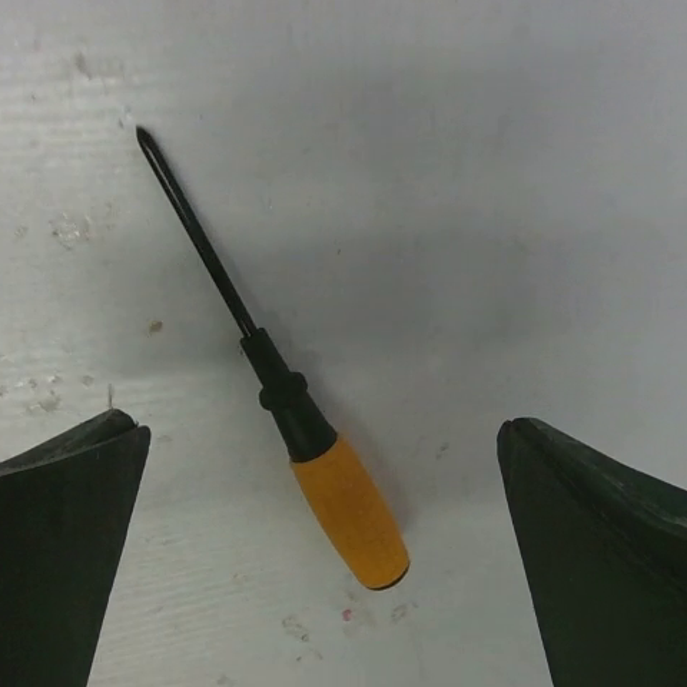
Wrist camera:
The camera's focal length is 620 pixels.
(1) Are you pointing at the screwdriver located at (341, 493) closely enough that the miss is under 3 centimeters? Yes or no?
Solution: No.
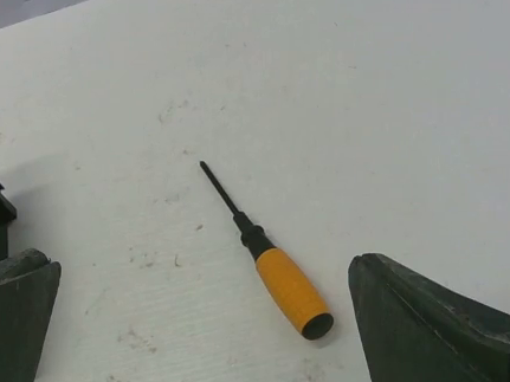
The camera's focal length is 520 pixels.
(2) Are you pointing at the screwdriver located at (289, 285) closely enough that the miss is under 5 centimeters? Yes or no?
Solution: No.
